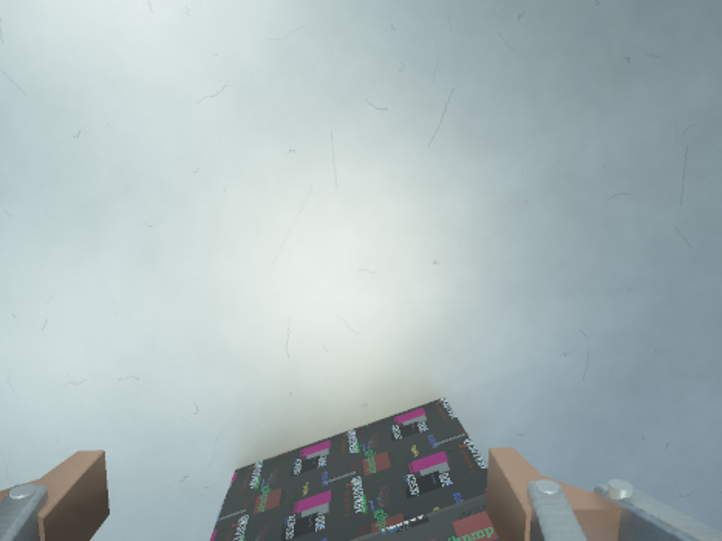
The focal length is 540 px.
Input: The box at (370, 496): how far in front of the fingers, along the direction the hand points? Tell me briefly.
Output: About 7.0 centimetres.
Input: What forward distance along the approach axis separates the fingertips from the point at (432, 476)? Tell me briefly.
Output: About 7.0 centimetres along the axis.
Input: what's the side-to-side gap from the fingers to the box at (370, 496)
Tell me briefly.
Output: Around 2.1 centimetres to the right.
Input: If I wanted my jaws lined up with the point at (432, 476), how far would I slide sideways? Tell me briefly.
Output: 4.6 centimetres to the right, more or less.
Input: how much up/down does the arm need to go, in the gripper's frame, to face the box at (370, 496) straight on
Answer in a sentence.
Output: The box at (370, 496) is 4.5 centimetres down.
